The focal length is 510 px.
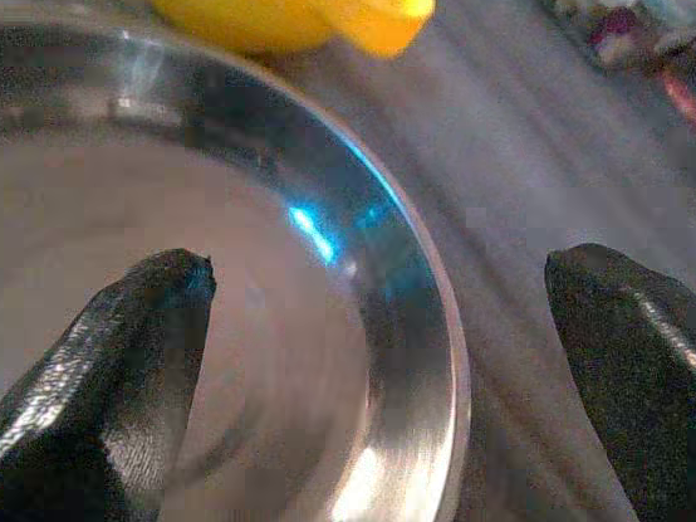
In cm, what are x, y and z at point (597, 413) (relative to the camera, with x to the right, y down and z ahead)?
(4.0, 2.5, 8.2)

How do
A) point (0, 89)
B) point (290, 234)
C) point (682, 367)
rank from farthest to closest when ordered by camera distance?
point (290, 234) → point (0, 89) → point (682, 367)

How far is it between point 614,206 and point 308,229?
0.212m

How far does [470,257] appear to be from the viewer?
0.220 meters

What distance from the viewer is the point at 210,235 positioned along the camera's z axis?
162 millimetres

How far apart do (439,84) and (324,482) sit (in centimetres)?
21.4

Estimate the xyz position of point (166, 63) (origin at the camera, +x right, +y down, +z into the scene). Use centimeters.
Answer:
(-5.4, -5.8, 15.0)

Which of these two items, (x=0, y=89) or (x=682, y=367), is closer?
(x=682, y=367)

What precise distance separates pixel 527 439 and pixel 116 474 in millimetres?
153

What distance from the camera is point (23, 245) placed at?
13.6cm

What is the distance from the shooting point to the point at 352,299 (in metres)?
0.166

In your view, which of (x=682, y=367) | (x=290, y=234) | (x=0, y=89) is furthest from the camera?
(x=290, y=234)

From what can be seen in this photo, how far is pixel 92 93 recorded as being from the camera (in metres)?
0.148

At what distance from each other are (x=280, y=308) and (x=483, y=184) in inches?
5.39

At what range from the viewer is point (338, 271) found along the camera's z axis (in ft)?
0.554

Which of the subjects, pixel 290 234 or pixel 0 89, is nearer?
pixel 0 89

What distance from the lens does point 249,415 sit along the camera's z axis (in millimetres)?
140

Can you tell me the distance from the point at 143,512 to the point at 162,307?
27mm

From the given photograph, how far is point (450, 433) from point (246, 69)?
120 millimetres

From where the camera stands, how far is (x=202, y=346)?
0.095 m

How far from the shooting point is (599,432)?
0.081 metres

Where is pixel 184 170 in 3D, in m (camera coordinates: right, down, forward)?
(-0.053, -0.029, 0.164)

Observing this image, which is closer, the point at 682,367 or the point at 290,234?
the point at 682,367
